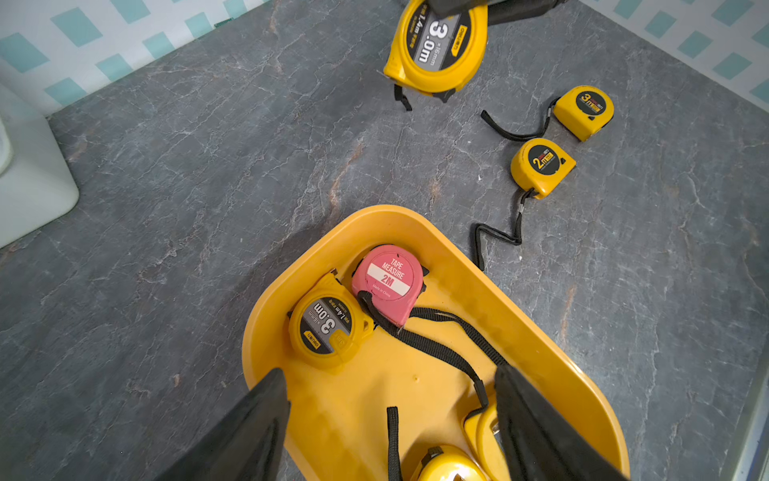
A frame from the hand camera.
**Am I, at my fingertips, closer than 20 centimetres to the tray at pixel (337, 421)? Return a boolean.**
True

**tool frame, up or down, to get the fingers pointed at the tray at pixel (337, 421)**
Shift down.

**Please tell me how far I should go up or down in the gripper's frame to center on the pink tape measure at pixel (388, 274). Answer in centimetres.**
You'd move 4.8 centimetres down.

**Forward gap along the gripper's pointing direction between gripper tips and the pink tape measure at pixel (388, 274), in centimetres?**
13.2 centimetres from the fingertips.

